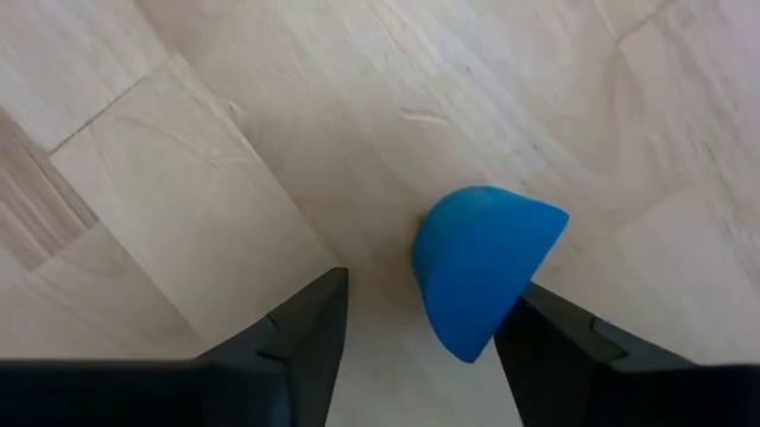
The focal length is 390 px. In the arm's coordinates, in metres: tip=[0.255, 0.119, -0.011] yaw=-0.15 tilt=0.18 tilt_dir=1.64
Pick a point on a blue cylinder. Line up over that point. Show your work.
Blue cylinder: pixel (482, 267)
Spot straight below the gripper: (420, 282)
Error right in the picture ≈ 0.011 m
Error up in the picture ≈ 0.013 m
Picture right, in the arm's axes = (cos(yaw), sin(yaw)) = (cos(-0.15), sin(-0.15)) = (0.989, -0.149)
Picture up, in the arm's axes = (-sin(yaw), cos(yaw)) = (0.149, 0.989)
Move = error right · picture right + error up · picture up = 0.011 · (0.989, -0.149) + 0.013 · (0.149, 0.989) = (0.013, 0.011) m
Target = tip + move = (0.255, 0.119) + (0.013, 0.011) = (0.268, 0.130) m
Distance to move = √(0.013² + 0.011²) = 0.017 m
Already lined up (within 0.02 m)? 0.017 < 0.02, so yes
